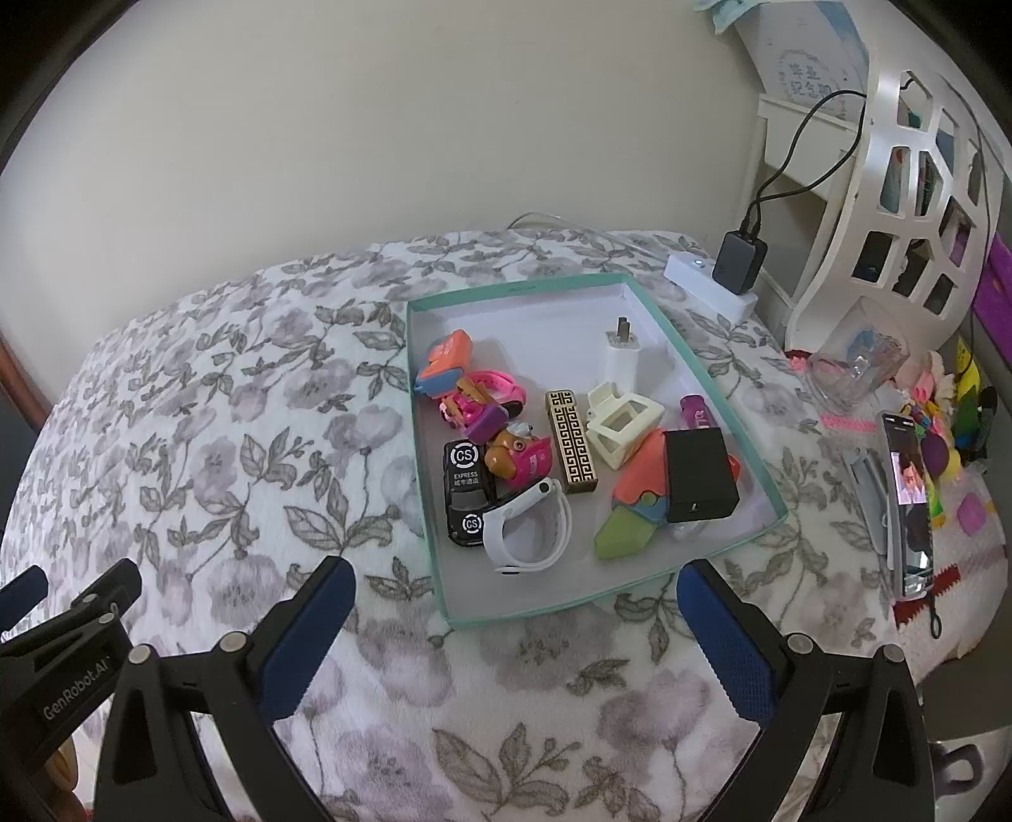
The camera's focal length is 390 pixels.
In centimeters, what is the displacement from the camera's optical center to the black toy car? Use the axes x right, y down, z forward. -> (-2.7, 2.5, 23.5)
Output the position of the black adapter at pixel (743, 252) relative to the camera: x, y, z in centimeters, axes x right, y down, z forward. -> (24.8, -20.9, 32.8)
